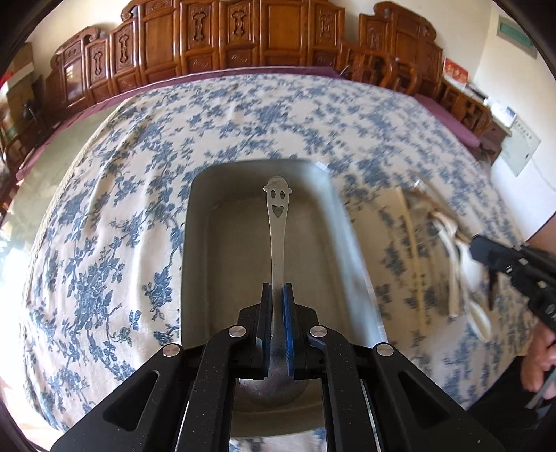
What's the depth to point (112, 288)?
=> 166mm
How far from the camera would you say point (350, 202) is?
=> 238mm
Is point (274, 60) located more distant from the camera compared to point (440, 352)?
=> yes
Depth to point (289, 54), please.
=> 865mm
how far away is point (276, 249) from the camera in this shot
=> 132mm
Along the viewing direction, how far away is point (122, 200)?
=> 224mm
